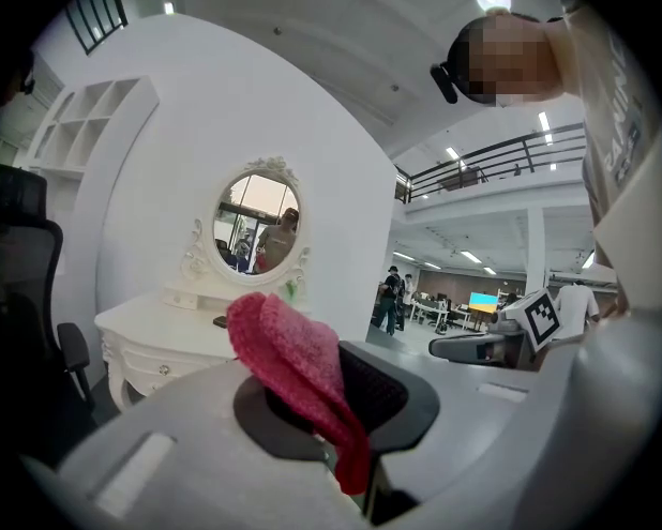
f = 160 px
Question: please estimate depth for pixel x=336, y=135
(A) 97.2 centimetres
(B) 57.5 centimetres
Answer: (A) 97.2 centimetres

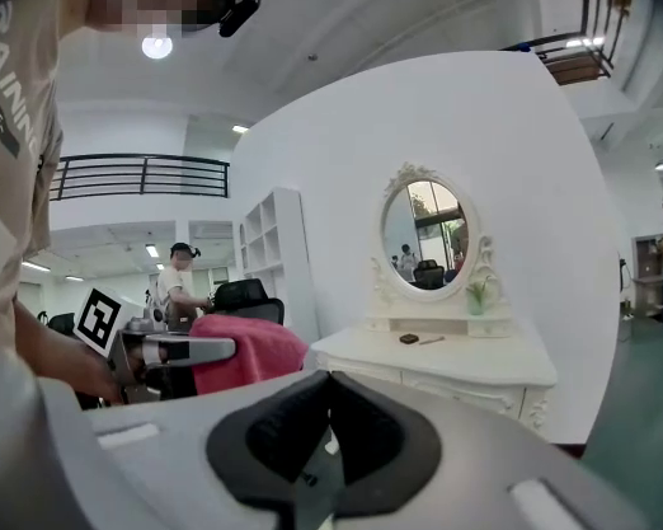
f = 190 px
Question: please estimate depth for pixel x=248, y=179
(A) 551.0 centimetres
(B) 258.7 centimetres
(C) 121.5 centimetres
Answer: (B) 258.7 centimetres

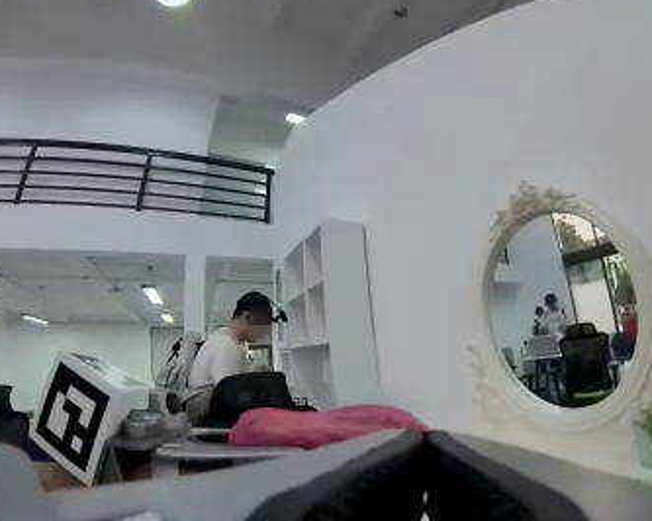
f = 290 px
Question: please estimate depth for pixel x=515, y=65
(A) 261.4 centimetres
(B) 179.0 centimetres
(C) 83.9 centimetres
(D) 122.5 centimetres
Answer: (C) 83.9 centimetres

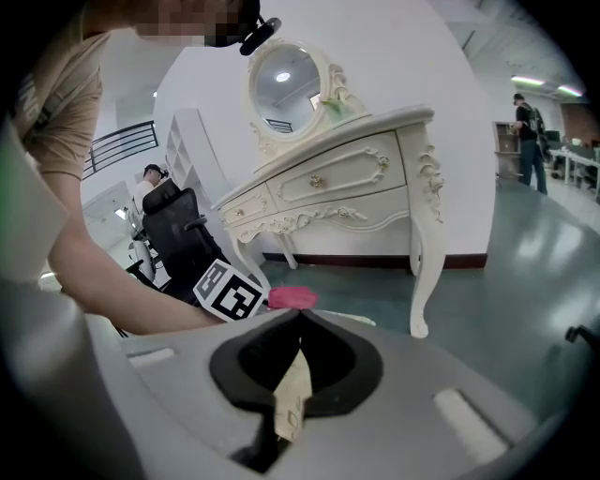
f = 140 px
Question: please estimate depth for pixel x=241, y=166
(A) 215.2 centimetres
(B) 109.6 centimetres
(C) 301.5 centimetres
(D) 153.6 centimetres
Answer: (B) 109.6 centimetres

